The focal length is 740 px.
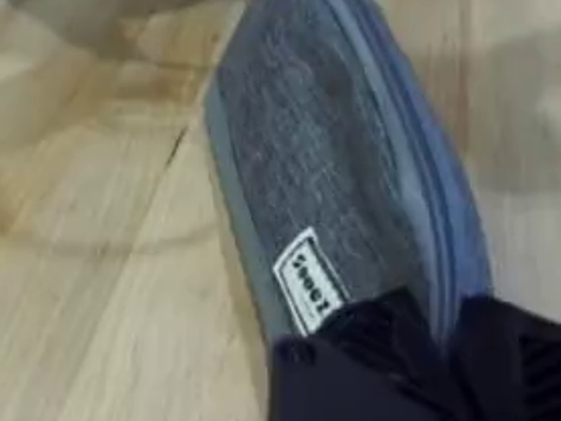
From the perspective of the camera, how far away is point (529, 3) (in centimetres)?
43.9

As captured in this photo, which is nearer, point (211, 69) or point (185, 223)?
point (185, 223)

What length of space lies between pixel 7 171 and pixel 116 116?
0.199 feet

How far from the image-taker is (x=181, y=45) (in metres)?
0.413

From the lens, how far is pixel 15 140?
1.168 feet

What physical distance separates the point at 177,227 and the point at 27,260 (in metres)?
0.063

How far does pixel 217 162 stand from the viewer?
1.067 feet

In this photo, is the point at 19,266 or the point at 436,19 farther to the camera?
the point at 436,19

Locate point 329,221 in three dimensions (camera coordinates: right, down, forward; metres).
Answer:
(0.015, 0.004, 0.225)

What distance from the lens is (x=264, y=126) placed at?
26.4 centimetres

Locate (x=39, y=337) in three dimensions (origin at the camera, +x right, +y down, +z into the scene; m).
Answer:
(-0.091, 0.048, 0.273)

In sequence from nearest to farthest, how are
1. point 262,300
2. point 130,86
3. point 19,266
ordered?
point 262,300, point 19,266, point 130,86

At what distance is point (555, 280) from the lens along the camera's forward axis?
0.291m

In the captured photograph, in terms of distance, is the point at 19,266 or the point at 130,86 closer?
the point at 19,266

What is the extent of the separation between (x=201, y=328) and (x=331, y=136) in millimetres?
93

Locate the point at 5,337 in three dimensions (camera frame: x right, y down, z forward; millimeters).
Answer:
(-104, 48, 273)

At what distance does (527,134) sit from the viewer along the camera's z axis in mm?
355

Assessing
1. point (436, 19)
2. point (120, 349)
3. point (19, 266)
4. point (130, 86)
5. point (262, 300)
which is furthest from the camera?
point (436, 19)

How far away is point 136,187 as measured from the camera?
33.1 cm

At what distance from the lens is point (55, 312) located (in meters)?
0.282

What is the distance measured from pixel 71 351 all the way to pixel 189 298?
0.049 m

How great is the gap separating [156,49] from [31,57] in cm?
6.9
